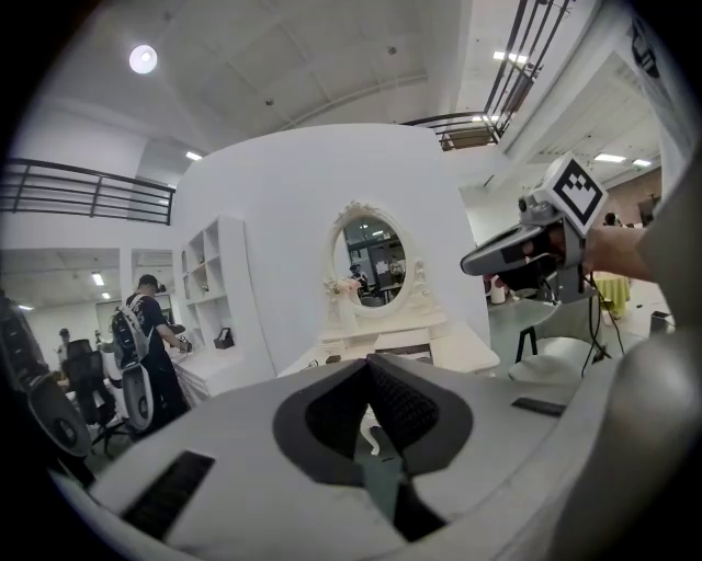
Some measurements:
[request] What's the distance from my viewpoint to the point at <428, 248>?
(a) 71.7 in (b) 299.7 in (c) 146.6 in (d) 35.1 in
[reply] d
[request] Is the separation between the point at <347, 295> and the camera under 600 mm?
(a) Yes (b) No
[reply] b
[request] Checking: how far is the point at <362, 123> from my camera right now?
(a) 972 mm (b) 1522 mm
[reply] a
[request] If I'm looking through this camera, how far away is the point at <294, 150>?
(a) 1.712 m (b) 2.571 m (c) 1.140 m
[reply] c
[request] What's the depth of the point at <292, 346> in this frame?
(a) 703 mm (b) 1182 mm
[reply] b
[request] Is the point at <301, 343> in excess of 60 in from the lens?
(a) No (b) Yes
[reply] a
